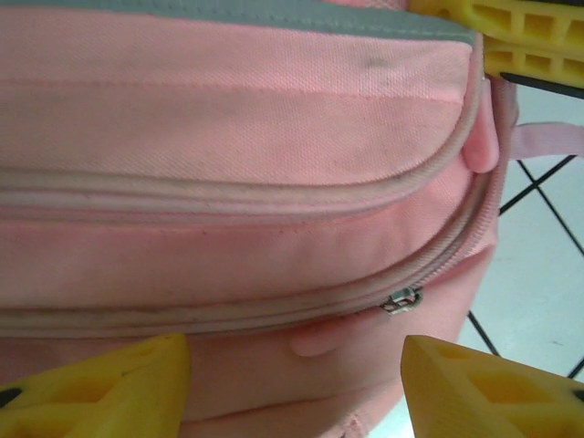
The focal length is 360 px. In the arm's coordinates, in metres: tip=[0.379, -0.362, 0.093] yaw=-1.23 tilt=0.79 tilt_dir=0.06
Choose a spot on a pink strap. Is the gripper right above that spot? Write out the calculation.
Pink strap: at (534, 139)
Spot straight below the gripper: (267, 346)
Error right in the image ≈ 0.193 m
Error up in the image ≈ 0.132 m
Image right, in the arm's axes = (cos(yaw), sin(yaw)) = (cos(-1.23), sin(-1.23)) = (0.334, -0.942)
Image up, in the arm's axes = (-sin(yaw), cos(yaw)) = (0.942, 0.334)
Move = error right × image right + error up × image up = 0.193 × (0.334, -0.942) + 0.132 × (0.942, 0.334) = (0.189, -0.138) m
New position = tip + move = (0.379, -0.362) + (0.189, -0.138) = (0.568, -0.500) m
Distance to move = √(0.189² + (-0.138)²) = 0.234 m
Lined up (within 0.02 m)? 0.234 ≥ 0.02, so no
